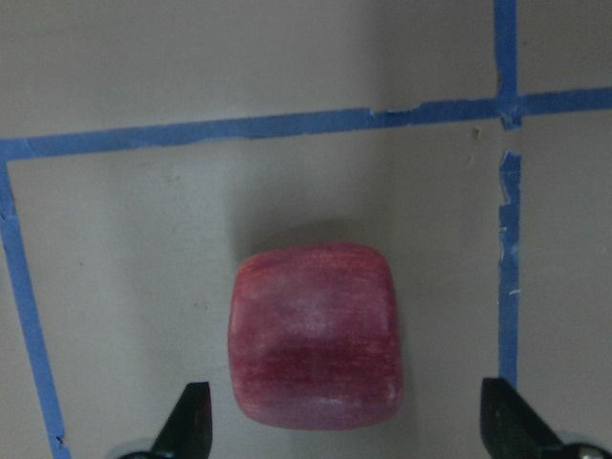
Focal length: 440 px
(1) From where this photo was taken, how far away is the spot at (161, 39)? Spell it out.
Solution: Twenty centimetres
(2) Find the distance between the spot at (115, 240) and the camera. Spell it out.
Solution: Twenty-two centimetres
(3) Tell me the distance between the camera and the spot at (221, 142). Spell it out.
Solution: Twenty-one centimetres
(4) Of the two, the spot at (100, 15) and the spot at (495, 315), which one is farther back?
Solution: The spot at (495, 315)
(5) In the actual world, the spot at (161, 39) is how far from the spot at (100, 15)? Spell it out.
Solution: Three centimetres
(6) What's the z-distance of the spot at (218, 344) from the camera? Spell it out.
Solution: Twenty-three centimetres
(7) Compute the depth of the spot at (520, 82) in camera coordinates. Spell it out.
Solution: Twenty centimetres
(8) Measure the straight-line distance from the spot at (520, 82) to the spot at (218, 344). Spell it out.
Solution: Nineteen centimetres
